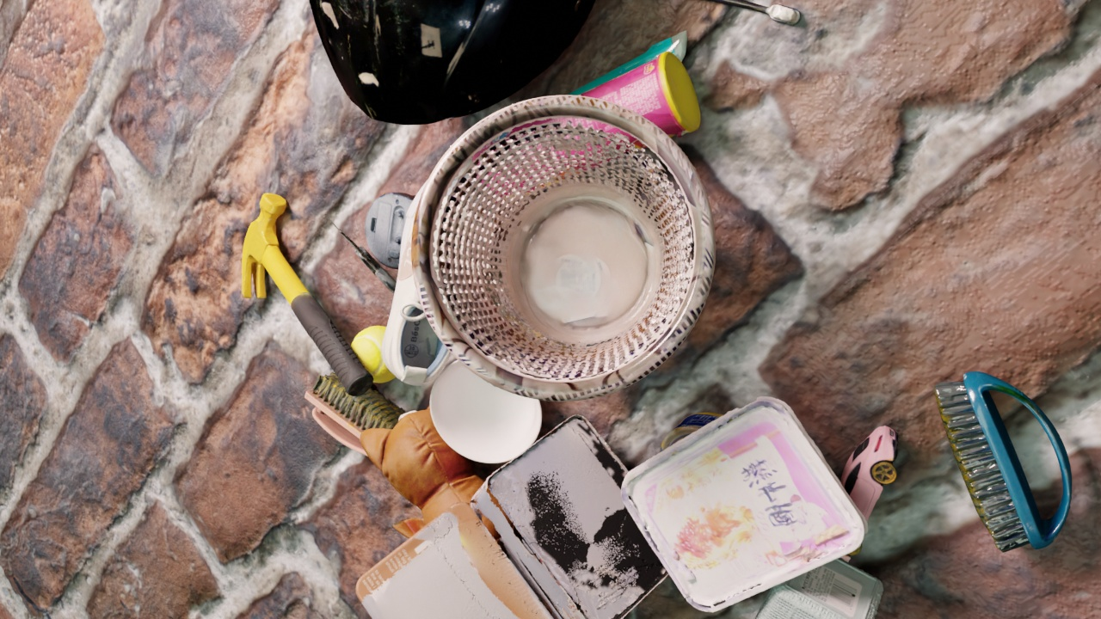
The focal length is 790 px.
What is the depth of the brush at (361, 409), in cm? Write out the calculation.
Edge pixels: (322, 375), (387, 429)
True span across the view: about 10.0 cm
Span in pixels = sqrt((387 - 322)^2 + (429 - 375)^2) = 85 px
Depth = focal length * true span / span in pixels = 790 * 10.0 / 85 = 92.9 cm
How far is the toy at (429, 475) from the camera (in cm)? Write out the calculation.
Edge pixels: (398, 421), (467, 506)
True span across the view: about 11.9 cm
Span in pixels = sqrt((467 - 398)^2 + (506 - 421)^2) = 109 px
Depth = focal length * true span / span in pixels = 790 * 11.9 / 109 = 86.2 cm
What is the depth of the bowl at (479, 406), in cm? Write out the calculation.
Edge pixels: (430, 391), (534, 442)
True span across the view: about 12.1 cm
Span in pixels = sqrt((534 - 430)^2 + (442 - 391)^2) = 116 px
Depth = focal length * true span / span in pixels = 790 * 12.1 / 116 = 82.4 cm
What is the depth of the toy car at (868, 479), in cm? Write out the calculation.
Edge pixels: (895, 432), (850, 498)
True span across the view: about 6.8 cm
Span in pixels = sqrt((895 - 850)^2 + (498 - 432)^2) = 80 px
Depth = focal length * true span / span in pixels = 790 * 6.8 / 80 = 67.2 cm
